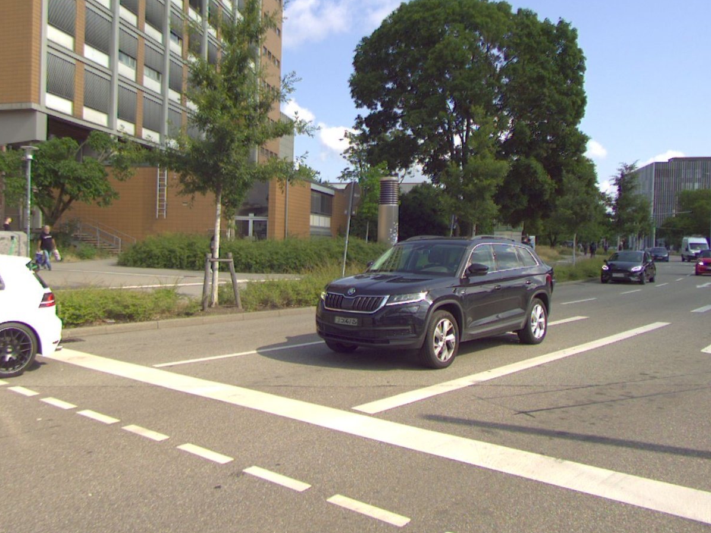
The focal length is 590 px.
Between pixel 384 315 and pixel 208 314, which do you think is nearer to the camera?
pixel 384 315

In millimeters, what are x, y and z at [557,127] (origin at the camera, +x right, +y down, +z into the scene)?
(12440, -8377, 38283)

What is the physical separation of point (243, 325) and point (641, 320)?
8107 millimetres

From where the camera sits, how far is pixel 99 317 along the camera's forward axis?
10.4 metres

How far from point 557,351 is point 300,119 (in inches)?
282

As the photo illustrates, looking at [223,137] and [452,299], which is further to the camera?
[223,137]

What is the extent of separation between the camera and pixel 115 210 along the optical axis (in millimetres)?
32210

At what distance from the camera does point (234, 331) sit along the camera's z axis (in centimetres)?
1029

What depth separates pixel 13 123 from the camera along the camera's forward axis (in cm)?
2887

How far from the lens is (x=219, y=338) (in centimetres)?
942

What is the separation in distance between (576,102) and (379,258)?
113 feet

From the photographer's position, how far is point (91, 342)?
884 centimetres

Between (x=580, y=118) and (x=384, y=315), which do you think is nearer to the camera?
(x=384, y=315)

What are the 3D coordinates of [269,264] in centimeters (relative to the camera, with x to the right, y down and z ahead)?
(-355, -8, 2399)

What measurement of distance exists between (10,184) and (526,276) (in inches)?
1003

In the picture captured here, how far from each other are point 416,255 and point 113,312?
5.44 m

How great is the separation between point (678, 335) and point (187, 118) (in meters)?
9.70

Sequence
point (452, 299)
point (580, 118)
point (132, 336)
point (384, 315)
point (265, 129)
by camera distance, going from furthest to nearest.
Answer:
point (580, 118)
point (265, 129)
point (132, 336)
point (452, 299)
point (384, 315)

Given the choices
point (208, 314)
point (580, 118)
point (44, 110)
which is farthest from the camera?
point (580, 118)

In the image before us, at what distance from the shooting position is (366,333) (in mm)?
7257

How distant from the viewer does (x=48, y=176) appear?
27.7 meters

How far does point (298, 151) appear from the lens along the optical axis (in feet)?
43.7

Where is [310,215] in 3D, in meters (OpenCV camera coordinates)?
(-3.06, -3.27, 39.06)
